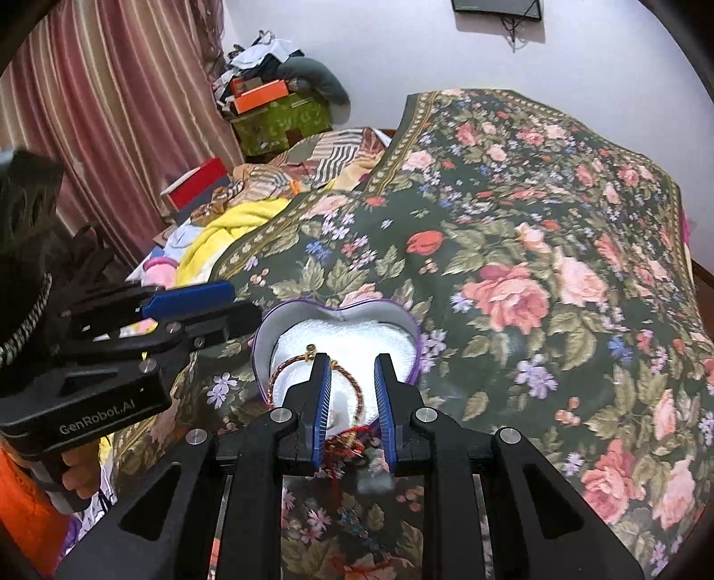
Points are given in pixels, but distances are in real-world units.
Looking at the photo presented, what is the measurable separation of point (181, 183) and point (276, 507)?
114.9cm

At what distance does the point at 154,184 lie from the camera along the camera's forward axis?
1224 mm

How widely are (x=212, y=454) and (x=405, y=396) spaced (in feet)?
0.217

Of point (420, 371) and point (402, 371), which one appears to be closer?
point (402, 371)

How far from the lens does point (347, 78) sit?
47.73 inches

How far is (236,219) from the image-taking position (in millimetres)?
408

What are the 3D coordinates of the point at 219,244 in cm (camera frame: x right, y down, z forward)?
(-20.0, -7.8, 39.3)

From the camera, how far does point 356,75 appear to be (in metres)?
1.176

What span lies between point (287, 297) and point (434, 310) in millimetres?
116

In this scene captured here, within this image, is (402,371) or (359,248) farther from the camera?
(359,248)

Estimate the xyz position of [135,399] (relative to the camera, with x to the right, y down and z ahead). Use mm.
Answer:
(-73, 36, 69)

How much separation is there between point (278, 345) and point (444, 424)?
0.126m

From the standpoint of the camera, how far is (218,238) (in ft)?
1.319

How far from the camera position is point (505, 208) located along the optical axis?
0.235 meters

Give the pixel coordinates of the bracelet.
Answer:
(353, 404)

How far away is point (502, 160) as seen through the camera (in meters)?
0.421

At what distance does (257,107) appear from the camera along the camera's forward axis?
3.783 ft

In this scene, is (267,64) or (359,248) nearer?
(359,248)
